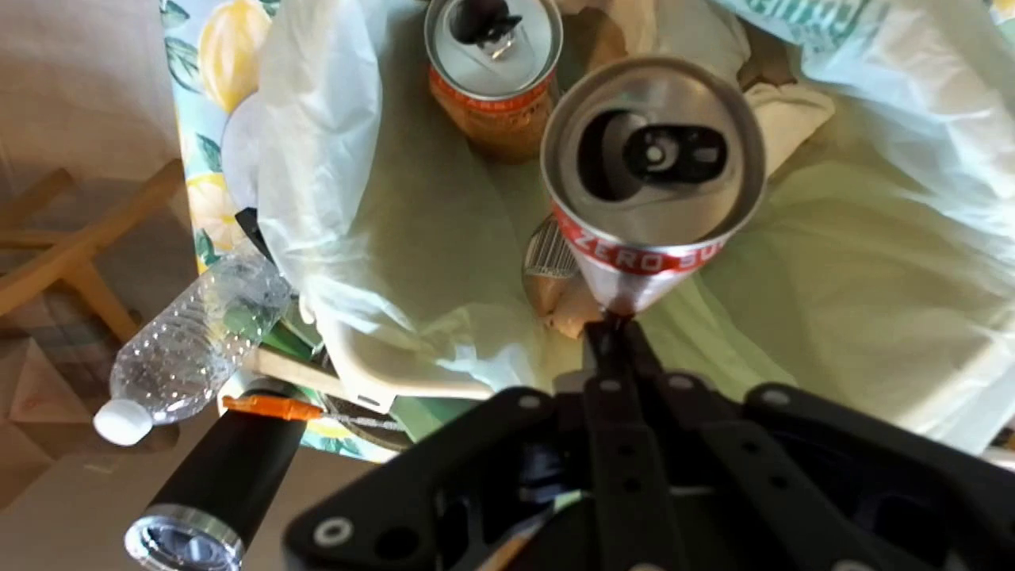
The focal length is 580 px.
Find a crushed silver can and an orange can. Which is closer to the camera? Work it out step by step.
Crushed silver can: at (653, 145), depth: about 12.9 cm
Orange can: at (492, 38), depth: about 21.0 cm
Depths: 12.9 < 21.0
Answer: crushed silver can
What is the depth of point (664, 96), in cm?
13.2
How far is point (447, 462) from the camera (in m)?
0.100
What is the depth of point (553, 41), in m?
0.213
